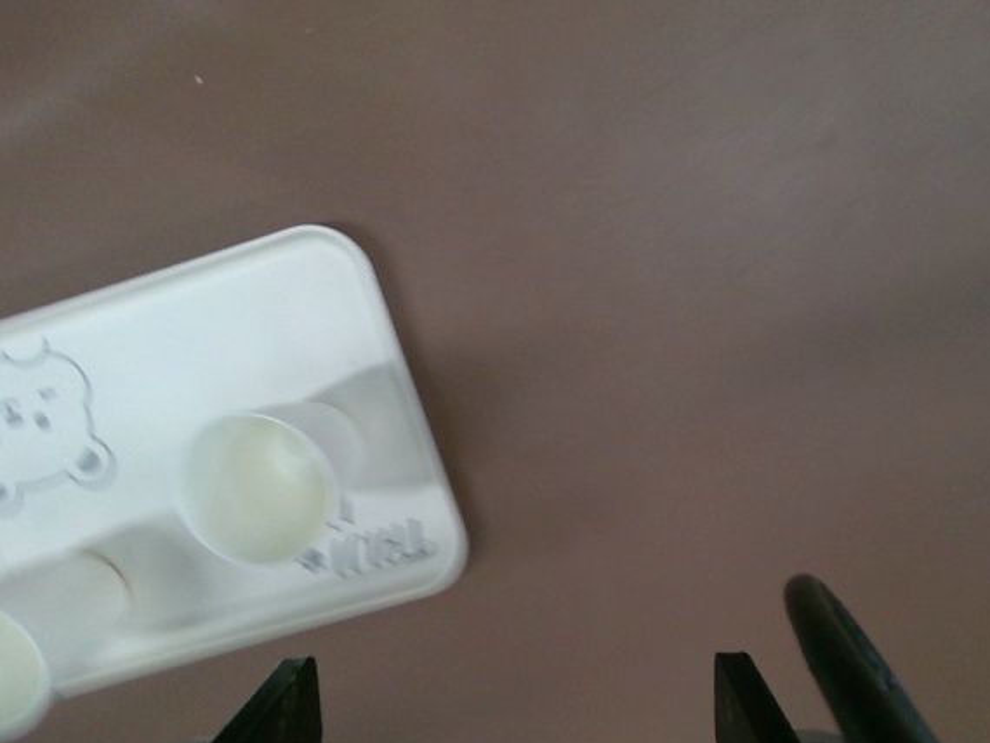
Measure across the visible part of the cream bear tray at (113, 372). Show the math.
Actual size ≈ 22.6 cm
Edge pixels: (142, 278), (258, 640)
Size in pixels = √((258 - 142)² + (640 - 278)²) = 380 px
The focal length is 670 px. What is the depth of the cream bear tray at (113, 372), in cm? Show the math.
Depth = focal length × actual size / size in pixels = 670 × 22.6 / 380 = 39.8 cm
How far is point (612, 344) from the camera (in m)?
0.379
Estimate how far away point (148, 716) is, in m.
0.434
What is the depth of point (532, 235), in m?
0.368
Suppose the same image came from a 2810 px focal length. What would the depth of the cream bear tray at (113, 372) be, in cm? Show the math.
Depth = focal length × actual size / size in pixels = 2810 × 22.6 / 380 = 167.1 cm
